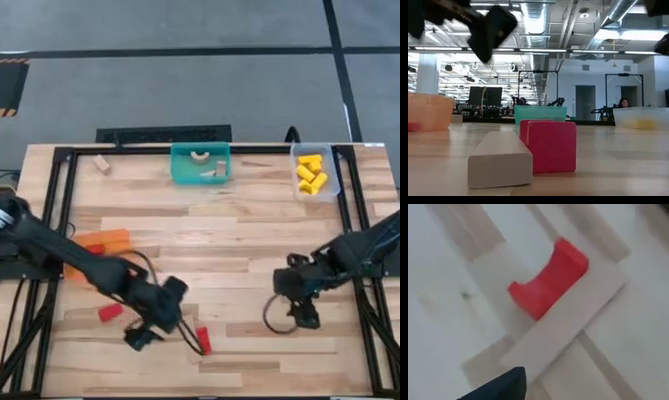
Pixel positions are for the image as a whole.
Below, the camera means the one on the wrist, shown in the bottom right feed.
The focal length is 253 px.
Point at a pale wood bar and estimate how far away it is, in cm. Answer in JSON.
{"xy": [566, 319], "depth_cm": 21.5}
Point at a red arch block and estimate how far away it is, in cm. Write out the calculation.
Pixel: (549, 279)
Edges: (519, 307), (577, 249)
Apparent span = sqrt((577 - 519)^2 + (307 - 249)^2) = 82 px
True span ≈ 6.5 cm
Depth = focal length * true span / apparent span = 253 * 6.5 / 82 = 20.1 cm
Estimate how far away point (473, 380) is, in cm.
20.1
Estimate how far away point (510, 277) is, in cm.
22.2
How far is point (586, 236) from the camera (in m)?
0.234
